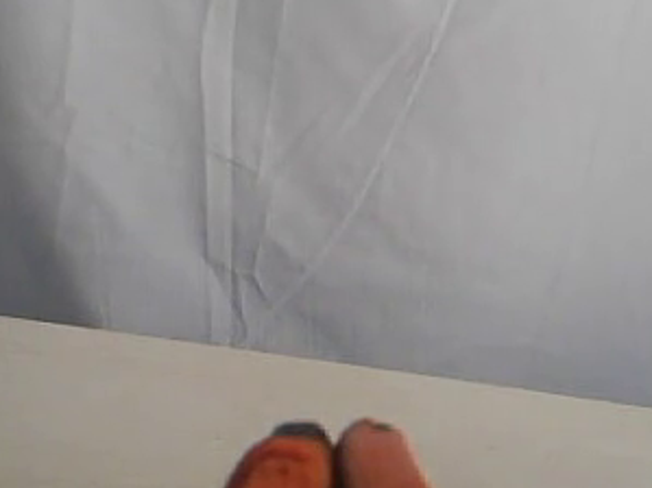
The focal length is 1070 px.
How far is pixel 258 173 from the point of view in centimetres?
78.0

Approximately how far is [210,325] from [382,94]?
22.2 cm

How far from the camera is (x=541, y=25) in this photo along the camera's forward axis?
0.733 metres

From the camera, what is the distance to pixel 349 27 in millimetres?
741

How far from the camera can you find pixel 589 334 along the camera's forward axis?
2.657 feet

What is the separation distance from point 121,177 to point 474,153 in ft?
0.838

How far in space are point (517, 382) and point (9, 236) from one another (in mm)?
397

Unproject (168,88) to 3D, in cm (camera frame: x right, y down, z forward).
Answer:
(-11.1, -11.1, 75.7)

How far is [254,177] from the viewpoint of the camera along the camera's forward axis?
2.565 feet

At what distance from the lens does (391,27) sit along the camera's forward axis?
2.427 feet

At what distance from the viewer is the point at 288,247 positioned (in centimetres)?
80.0

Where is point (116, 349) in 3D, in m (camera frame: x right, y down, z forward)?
(-0.129, 0.065, 0.664)

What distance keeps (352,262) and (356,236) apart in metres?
0.021

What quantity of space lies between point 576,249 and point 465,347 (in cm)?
11.3

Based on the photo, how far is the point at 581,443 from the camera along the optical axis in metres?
0.677

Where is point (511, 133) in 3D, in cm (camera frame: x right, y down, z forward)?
(13.2, -7.8, 76.0)

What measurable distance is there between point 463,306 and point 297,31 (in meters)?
0.240

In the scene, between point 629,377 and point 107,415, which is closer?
point 107,415

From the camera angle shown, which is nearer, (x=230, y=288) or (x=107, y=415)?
(x=107, y=415)

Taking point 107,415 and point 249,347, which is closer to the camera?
point 107,415

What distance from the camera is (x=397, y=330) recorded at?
820 mm
